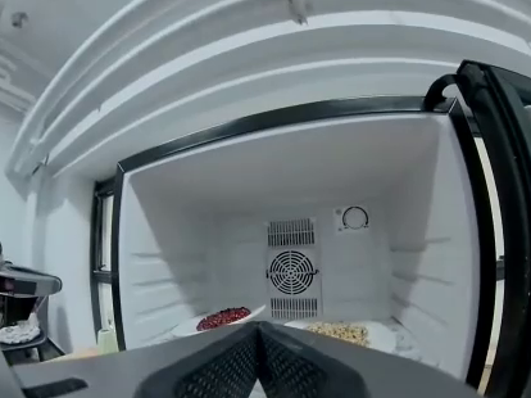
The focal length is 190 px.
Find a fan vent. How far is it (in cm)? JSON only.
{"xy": [291, 274], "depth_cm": 35.4}
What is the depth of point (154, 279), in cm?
26.3
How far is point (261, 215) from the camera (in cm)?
38.6
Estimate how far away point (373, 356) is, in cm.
6.4
